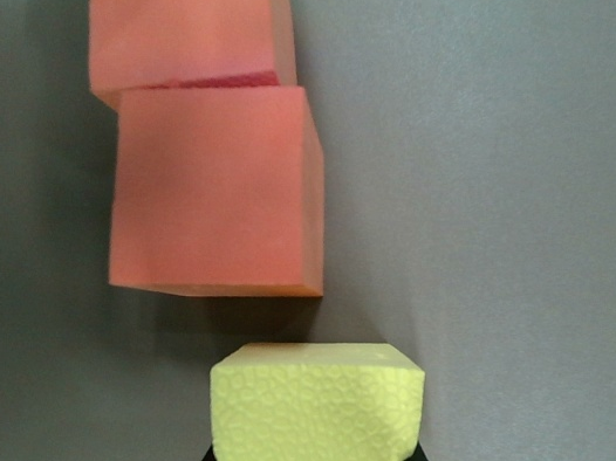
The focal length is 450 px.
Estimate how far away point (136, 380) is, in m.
0.190
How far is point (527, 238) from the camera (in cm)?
18.7
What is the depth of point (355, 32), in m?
0.200
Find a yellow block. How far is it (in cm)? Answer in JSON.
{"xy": [316, 420], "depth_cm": 12.2}
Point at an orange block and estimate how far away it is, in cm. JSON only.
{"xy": [218, 207], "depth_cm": 13.5}
